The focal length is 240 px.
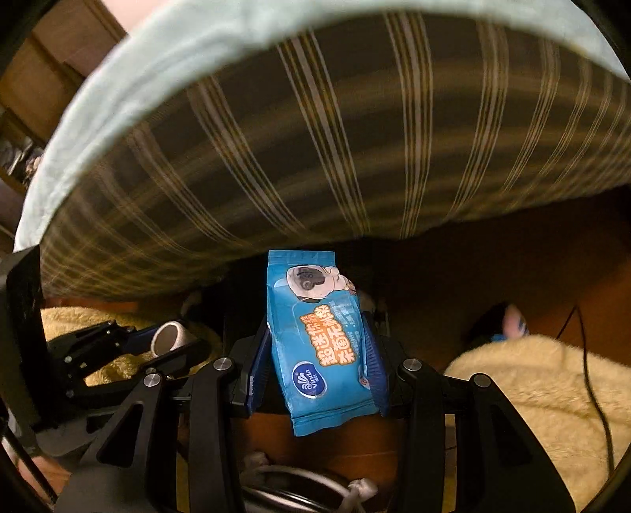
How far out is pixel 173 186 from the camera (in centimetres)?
10.3

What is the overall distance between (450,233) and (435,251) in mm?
48

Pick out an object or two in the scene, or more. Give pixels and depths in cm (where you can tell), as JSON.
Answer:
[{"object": "blue wipes pack", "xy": [320, 343], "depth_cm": 9.6}, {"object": "cream rug", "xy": [532, 386]}]

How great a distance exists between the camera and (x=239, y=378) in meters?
0.074

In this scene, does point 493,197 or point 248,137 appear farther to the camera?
point 493,197

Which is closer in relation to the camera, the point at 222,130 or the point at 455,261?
the point at 222,130

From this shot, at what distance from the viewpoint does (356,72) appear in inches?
2.59

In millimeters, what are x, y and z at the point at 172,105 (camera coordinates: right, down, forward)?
(-57, -61, 70)

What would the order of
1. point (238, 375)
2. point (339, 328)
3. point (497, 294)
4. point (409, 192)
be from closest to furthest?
point (238, 375) < point (339, 328) < point (409, 192) < point (497, 294)

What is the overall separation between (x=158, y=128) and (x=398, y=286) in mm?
392

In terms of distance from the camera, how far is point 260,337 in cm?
9.6

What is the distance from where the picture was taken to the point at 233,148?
0.091m

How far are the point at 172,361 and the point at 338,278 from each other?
113mm

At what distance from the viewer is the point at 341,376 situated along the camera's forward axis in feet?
0.292

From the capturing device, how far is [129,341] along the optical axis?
0.443ft

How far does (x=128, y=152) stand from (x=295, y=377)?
0.127m

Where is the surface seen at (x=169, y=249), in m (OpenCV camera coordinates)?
(-0.101, -0.008, 0.149)

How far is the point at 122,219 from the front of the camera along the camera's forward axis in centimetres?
11.6
